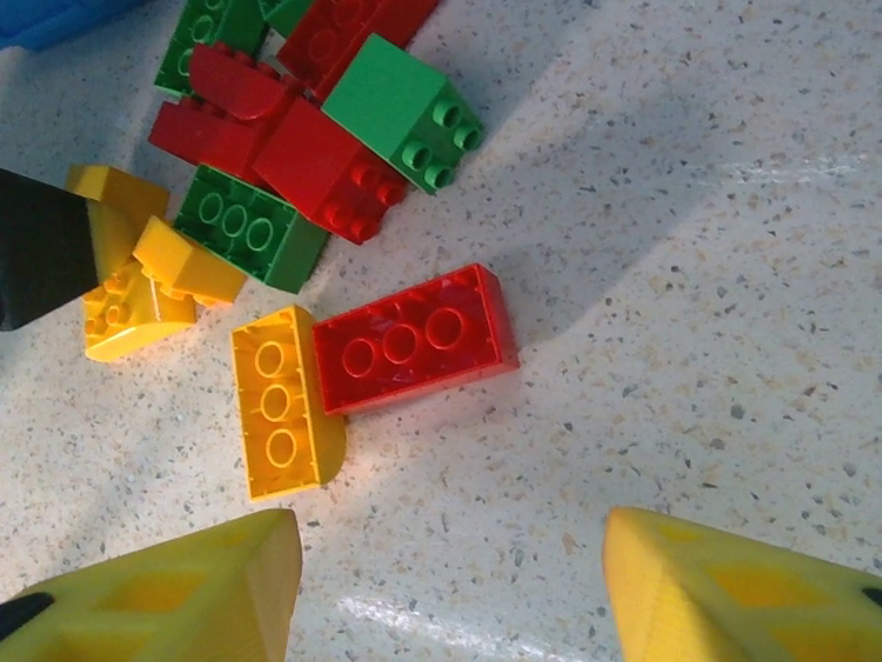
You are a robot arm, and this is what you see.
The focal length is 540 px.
**Question:** If the photo is flipped horizontally, on which side of the yellow brick @ x=175, y=261 would the red lego @ x=438, y=334 appear: left or right?
**Answer:** left

**Question:** Explaining to a person looking back at the camera: is the red lego @ x=438, y=334 on their right or left relative to the yellow lego @ x=295, y=444?
**Answer:** left

**Question:** Which direction, right or left, in the camera's frame, would you tell someone to slide the gripper so it sits level with the yellow lego @ x=295, y=444 side to side?
**Answer:** left

